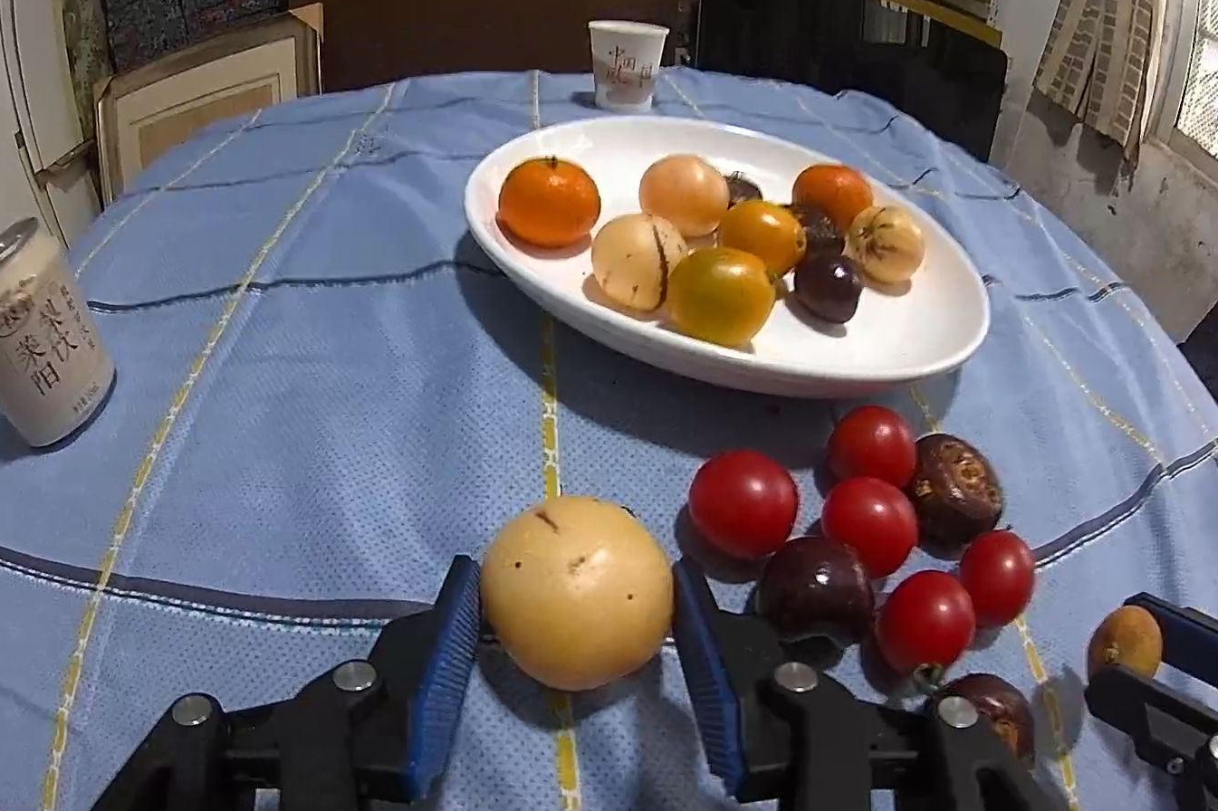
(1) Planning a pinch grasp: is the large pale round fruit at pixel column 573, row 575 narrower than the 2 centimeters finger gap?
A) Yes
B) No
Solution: B) No
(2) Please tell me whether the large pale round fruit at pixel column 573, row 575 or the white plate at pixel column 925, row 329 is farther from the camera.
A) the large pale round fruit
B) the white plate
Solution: B) the white plate
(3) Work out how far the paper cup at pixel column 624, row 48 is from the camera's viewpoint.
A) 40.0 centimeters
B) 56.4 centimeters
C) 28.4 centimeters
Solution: A) 40.0 centimeters
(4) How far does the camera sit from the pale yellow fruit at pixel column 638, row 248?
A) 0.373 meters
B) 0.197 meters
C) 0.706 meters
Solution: B) 0.197 meters
